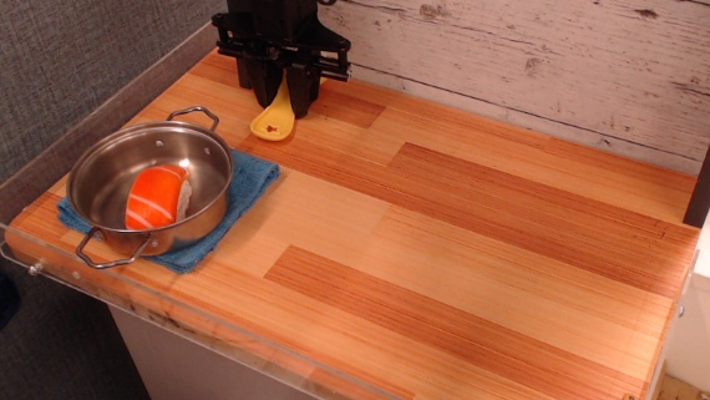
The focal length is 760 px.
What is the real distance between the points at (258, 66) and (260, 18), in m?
0.04
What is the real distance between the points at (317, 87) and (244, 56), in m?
0.06
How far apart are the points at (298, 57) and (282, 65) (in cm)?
1.5
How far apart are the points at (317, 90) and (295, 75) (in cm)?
3.9
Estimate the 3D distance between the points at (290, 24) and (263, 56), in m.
0.04
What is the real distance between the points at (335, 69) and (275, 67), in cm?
6.2
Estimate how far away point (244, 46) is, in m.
0.54
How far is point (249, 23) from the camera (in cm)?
53.4
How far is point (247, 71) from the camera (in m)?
0.55
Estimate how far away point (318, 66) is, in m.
0.53
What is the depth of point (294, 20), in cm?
51.4
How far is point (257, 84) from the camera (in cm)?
55.4
